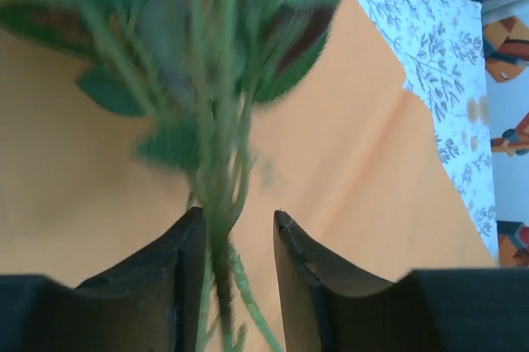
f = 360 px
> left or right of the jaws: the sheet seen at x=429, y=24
I'd say right.
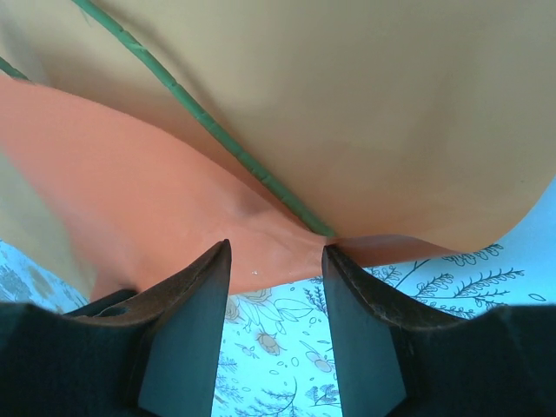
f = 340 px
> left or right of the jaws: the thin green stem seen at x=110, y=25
I'd say left.
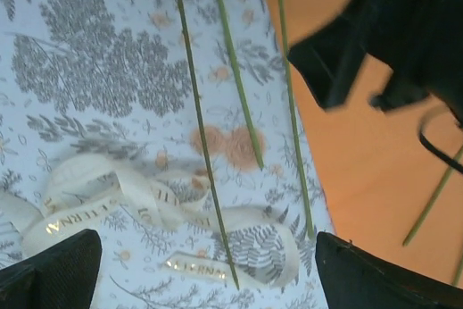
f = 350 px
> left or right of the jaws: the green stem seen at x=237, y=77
I'd say right.
